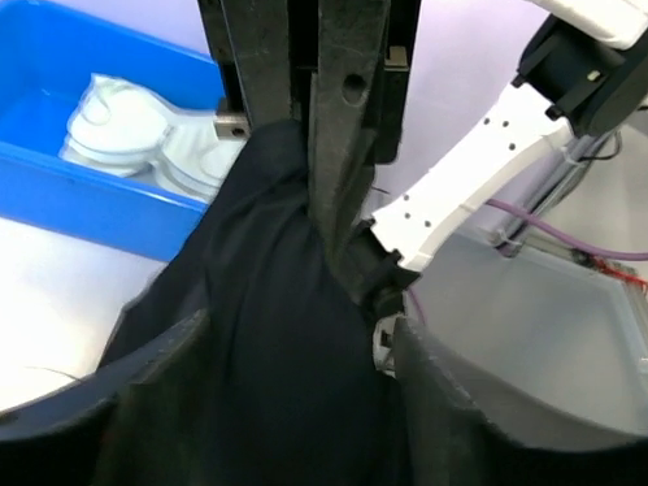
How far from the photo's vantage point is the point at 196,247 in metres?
0.167

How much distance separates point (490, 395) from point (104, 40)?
0.749m

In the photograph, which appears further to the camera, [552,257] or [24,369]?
[552,257]

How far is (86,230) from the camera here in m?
0.564

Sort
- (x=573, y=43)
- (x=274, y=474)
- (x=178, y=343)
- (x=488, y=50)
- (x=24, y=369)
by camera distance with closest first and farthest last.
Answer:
(x=178, y=343)
(x=274, y=474)
(x=573, y=43)
(x=24, y=369)
(x=488, y=50)

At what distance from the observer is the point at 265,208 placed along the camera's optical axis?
0.537 feet

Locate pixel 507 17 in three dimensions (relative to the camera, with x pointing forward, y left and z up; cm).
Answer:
(63.6, -22.6, 27.8)

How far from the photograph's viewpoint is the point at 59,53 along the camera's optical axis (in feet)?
2.298

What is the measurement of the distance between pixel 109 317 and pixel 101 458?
49.4 cm

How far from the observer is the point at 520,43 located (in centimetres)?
65.5

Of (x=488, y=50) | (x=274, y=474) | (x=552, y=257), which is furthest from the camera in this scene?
(x=552, y=257)

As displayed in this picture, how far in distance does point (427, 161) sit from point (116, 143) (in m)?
0.449

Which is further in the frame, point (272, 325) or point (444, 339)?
point (444, 339)

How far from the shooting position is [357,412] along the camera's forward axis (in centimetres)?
14.1

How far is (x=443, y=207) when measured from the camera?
474mm

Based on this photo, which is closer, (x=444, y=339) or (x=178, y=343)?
(x=178, y=343)

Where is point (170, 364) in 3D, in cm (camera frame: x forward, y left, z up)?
(10.5, 3.2, -2.5)

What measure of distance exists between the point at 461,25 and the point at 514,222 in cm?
32.1

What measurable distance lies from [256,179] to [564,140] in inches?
14.06

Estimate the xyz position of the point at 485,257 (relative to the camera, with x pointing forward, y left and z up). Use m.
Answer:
(0.819, -0.259, -0.025)

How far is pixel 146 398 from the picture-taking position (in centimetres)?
9.2

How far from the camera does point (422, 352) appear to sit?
109 mm
